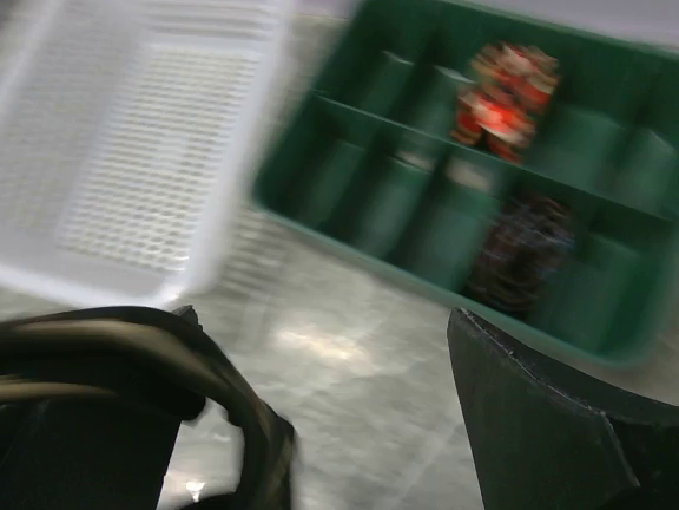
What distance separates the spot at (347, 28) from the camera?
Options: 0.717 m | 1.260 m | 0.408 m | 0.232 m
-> 0.408 m
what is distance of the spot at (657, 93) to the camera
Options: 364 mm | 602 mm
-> 364 mm
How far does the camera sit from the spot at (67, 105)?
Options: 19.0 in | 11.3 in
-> 19.0 in
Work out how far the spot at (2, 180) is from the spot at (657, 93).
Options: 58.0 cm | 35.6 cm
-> 58.0 cm
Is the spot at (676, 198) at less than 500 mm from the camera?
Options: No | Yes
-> Yes
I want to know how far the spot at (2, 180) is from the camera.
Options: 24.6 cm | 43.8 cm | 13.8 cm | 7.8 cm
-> 43.8 cm
